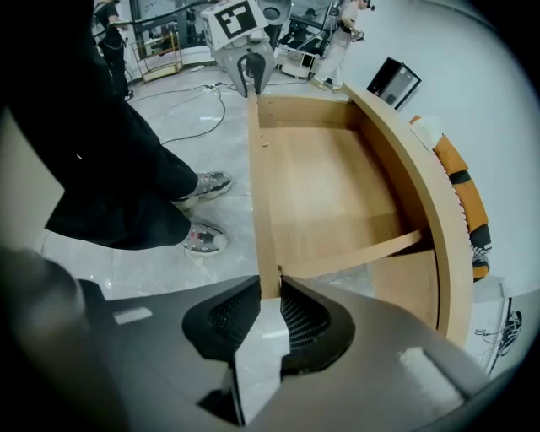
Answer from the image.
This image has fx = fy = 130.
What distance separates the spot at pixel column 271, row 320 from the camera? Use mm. The spot at pixel column 271, row 320 sits about 390 millimeters away.
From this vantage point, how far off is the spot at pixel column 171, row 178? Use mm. Maybe 325 millimeters.
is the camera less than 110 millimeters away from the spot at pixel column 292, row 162 no
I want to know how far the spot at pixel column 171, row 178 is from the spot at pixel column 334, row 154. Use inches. 17.6 inches
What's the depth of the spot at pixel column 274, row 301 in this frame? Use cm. The camera is 41.8 centimeters from the spot at pixel column 274, row 301.
